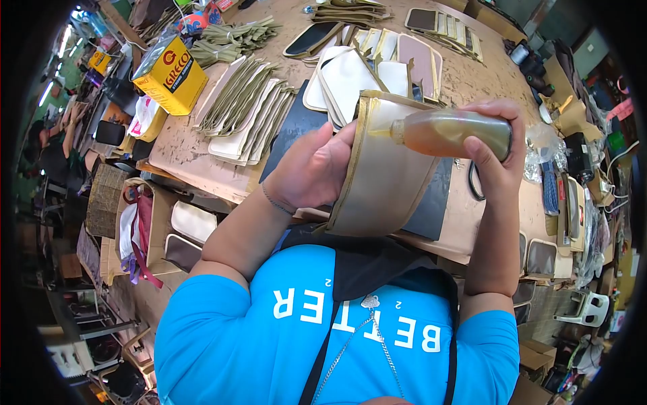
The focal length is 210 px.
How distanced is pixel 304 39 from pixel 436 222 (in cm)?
63.0

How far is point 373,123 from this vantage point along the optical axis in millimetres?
213

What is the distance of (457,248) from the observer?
15.71 inches

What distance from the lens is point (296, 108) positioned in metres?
0.457

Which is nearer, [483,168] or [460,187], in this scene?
[483,168]

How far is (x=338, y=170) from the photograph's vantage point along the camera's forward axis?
0.243 m

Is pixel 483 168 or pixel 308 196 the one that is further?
pixel 308 196

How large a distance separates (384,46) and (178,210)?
88.2cm

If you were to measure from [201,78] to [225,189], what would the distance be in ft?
1.305

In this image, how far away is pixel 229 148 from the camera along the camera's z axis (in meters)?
0.431

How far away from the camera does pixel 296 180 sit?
0.724 feet

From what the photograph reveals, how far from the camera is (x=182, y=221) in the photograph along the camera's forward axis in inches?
24.48

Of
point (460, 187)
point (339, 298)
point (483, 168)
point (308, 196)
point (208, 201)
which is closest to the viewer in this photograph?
point (483, 168)

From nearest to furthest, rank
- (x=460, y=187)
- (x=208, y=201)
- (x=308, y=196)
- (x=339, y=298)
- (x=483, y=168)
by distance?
(x=483, y=168), (x=339, y=298), (x=308, y=196), (x=460, y=187), (x=208, y=201)

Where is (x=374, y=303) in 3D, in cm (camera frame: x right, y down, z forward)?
(5.6, 12.7, 22.8)

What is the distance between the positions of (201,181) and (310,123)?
12.81 inches

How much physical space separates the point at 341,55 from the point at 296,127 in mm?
219

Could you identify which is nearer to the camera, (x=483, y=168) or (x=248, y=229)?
(x=483, y=168)

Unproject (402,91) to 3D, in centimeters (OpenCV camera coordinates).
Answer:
(17.2, -25.6, 41.9)

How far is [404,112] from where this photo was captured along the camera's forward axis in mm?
210

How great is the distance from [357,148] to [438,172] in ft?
0.928

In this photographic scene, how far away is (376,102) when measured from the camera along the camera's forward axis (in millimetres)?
208

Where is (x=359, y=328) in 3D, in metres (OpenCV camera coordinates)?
(0.033, 0.141, 0.194)
